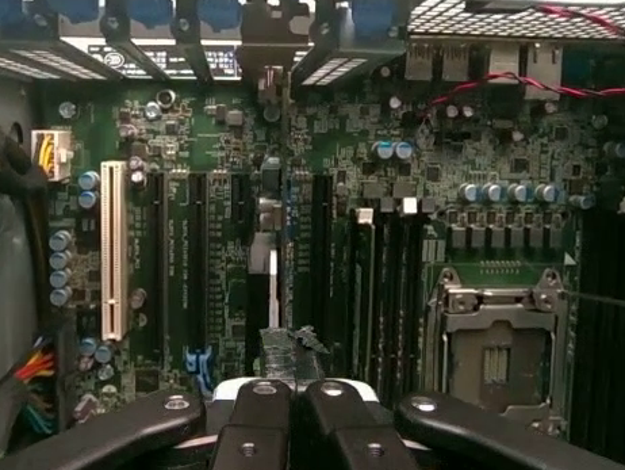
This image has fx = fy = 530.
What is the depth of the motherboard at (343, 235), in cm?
27.3
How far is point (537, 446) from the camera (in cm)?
8.8
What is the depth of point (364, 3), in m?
0.143
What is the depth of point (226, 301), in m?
0.270
